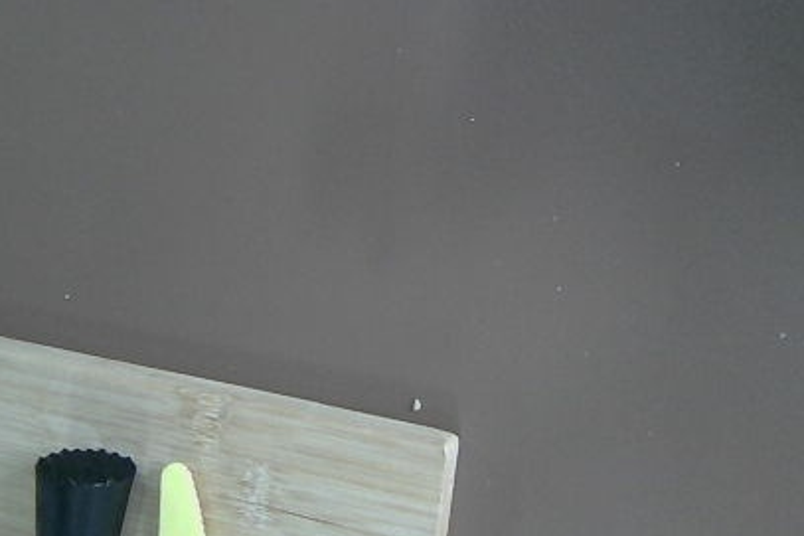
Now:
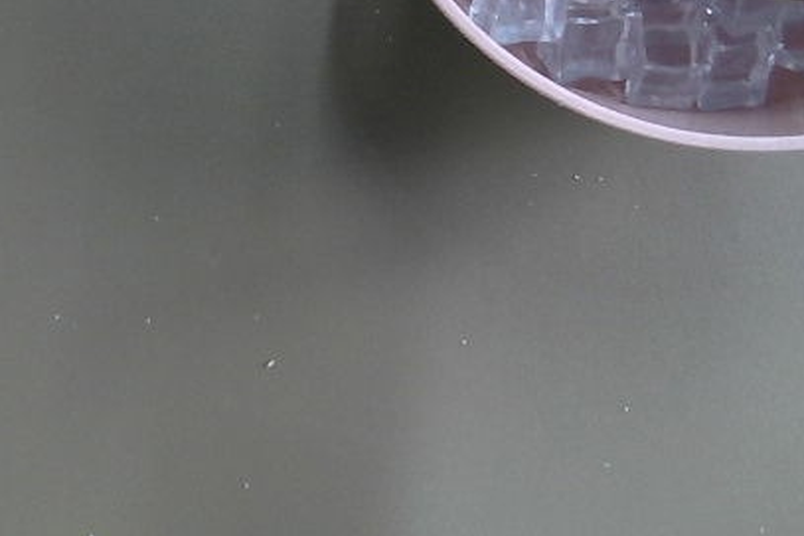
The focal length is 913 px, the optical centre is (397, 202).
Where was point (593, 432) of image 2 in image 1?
out of view
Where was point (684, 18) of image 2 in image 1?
out of view
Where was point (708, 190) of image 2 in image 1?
out of view
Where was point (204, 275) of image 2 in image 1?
out of view
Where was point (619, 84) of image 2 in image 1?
out of view
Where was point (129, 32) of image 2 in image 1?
out of view
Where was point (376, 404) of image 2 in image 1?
out of view
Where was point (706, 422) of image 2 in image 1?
out of view
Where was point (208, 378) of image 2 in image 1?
out of view
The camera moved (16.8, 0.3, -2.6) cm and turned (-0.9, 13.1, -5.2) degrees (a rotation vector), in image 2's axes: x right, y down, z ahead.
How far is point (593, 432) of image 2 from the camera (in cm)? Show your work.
Same point in image 1: out of view, so can't triangulate
Depth ≈ 31.5 cm
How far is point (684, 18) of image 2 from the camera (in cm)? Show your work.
Same point in image 1: out of view, so can't triangulate
Depth ≈ 26.2 cm
